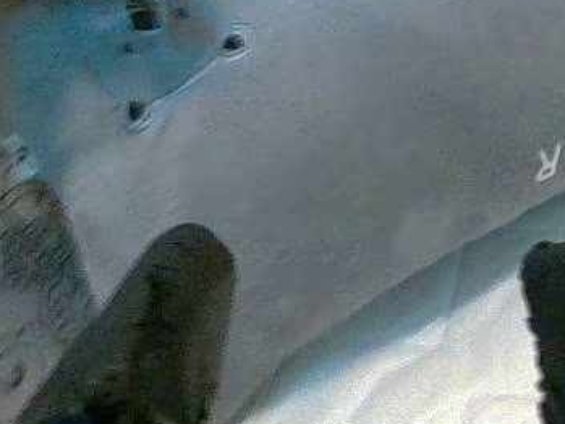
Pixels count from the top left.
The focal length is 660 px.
Prompt: How far from the camera would you say pixel (497, 89) is, in cm? No need to be exact. Return JSON.
Response: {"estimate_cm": 33}

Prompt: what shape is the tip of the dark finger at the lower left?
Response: rounded

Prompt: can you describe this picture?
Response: a blurry close-up of a grey surface with a bluish patch and dark spots at the upper left, a bright white area at the lower right, and dark gripper fingers at the bottom and right edge.

Prompt: Is it more than 70 centimeters from the camera to pixel (106, 232)? Return JSON.
Response: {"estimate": false}

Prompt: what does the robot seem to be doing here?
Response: it seems to be reaching toward a smooth grey surface with its gripper, though the exact task isn't clear.

Prompt: What's the depth of pixel (543, 62) in this frame, in cm? No need to be exact. Return JSON.
Response: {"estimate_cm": 34}

Prompt: does the spot seen at (429, 99) sit further than 20 centimeters away from the lens
Return JSON.
Response: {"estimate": true}

